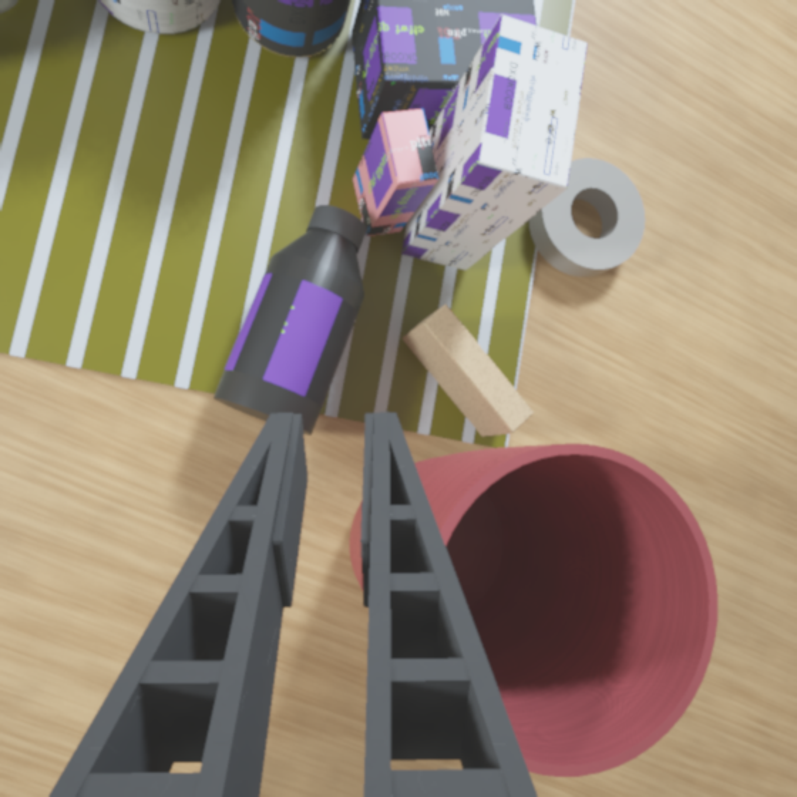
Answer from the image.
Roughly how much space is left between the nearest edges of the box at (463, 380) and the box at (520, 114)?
3.6 centimetres
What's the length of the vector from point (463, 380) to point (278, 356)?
10.0 centimetres
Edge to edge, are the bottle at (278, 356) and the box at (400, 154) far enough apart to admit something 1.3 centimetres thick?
no
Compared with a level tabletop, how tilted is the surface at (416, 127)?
0°
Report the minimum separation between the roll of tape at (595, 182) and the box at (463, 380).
8.8 centimetres
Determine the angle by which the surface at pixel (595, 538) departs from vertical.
2°
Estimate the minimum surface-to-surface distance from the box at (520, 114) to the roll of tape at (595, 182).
3.5 centimetres
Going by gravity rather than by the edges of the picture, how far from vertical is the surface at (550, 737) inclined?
0°
